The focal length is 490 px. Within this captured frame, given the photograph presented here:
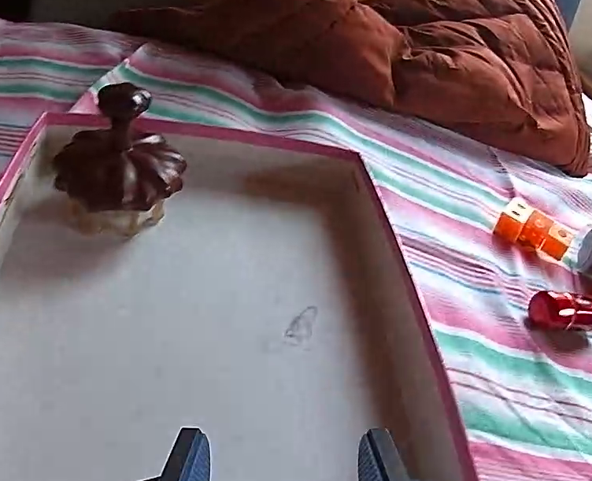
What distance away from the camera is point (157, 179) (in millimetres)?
212

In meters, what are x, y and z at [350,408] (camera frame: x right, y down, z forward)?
(0.023, 0.068, 0.187)

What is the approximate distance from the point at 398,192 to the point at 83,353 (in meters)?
0.236

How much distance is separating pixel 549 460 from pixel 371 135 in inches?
10.74

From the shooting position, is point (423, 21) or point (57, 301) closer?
point (57, 301)

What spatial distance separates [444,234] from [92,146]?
222mm

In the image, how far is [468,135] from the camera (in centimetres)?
45.5

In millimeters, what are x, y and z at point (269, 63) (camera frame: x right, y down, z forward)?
(-22, -156, 406)

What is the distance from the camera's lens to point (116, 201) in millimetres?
200

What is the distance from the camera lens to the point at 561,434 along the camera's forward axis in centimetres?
21.8

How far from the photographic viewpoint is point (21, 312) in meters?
0.176

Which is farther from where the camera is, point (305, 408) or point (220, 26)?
point (220, 26)

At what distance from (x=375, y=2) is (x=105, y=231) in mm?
602

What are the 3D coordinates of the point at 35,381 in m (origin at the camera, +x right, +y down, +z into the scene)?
(-0.097, 0.050, 0.156)

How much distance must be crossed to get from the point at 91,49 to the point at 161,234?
243mm

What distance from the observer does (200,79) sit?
14.63 inches

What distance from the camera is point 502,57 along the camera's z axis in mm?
518

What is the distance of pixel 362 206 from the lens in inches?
10.39

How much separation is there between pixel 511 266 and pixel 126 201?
0.256 m

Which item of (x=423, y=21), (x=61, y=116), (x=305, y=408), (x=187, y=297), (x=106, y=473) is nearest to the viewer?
(x=106, y=473)

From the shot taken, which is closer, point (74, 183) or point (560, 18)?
point (74, 183)

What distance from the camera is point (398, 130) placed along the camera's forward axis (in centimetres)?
41.3

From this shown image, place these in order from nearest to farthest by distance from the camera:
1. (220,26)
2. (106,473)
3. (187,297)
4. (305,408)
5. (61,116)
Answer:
(106,473)
(305,408)
(187,297)
(61,116)
(220,26)
